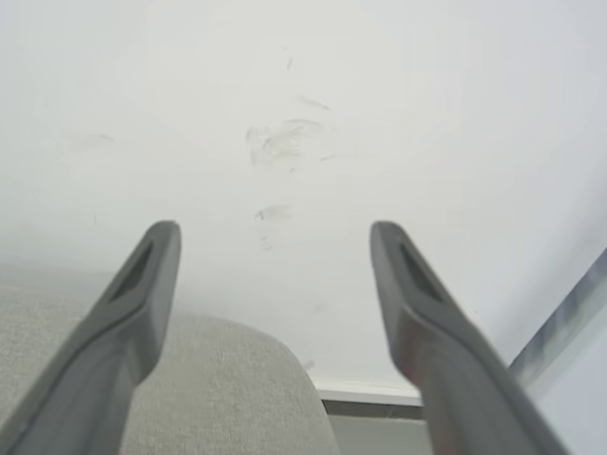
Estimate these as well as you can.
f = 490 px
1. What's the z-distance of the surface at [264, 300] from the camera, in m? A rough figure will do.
Its depth is about 0.65m.
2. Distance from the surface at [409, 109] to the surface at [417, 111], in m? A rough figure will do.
Close to 0.01m.
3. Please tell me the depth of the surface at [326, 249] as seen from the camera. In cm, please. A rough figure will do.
The camera is 63cm from the surface at [326, 249].
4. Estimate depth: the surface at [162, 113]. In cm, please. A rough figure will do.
It's roughly 49cm from the lens.
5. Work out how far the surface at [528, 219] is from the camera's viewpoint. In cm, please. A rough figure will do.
I'd say 67cm.
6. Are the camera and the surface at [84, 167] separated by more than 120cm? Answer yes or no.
no
